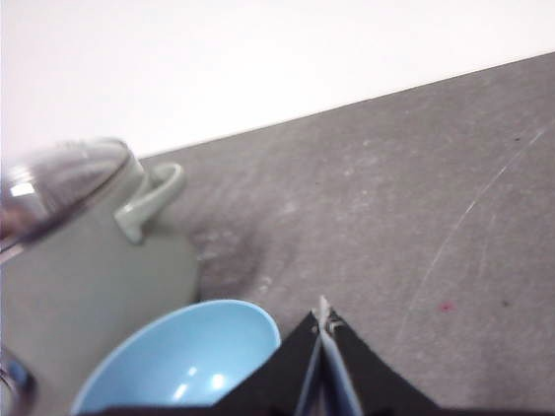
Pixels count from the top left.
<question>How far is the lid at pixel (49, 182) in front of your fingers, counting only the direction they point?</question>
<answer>27.5 centimetres</answer>
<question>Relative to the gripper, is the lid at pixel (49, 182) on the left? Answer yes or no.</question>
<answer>yes</answer>
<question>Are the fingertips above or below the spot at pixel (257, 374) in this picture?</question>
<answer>above</answer>
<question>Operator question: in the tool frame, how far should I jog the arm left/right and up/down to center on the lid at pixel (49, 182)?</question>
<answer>left 24.4 centimetres, down 2.9 centimetres</answer>
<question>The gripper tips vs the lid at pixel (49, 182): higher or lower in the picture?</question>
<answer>lower</answer>
